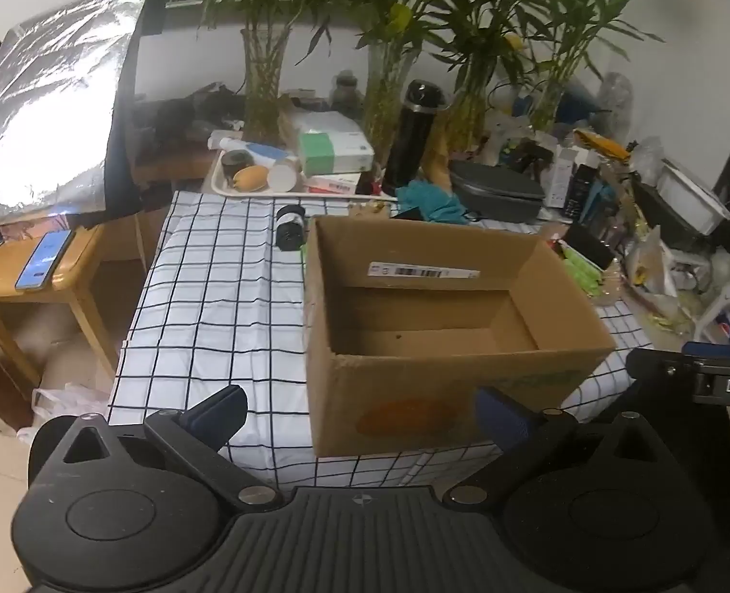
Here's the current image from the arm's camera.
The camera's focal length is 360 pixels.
In this picture, how far from the camera is point column 183, row 374? Give it in metres. Reply in plain English. Relative to the camera, point column 183, row 374 sits at a depth of 0.35 meters.
i need the depth for point column 557, row 164
Give it in metres. Reply in plain English. The distance from the camera to point column 557, row 164 is 0.73 meters.
distance from camera to point column 448, row 346? Give it in metres. Reply in plain English. The camera sees point column 448, row 346 at a depth of 0.45 meters.
